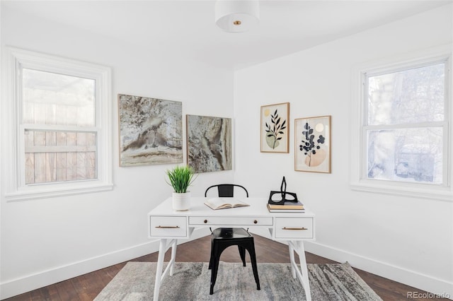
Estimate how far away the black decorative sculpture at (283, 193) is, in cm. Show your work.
Endpoints: (267, 200), (298, 200)
Actual size ≈ 26.5 cm
Size in pixels = 298 - 267 = 31 px
Focal length ≈ 260 px
Distance from the camera = focal length × actual size / size in pixels = 260 × 26.5 / 31 = 222.3 cm
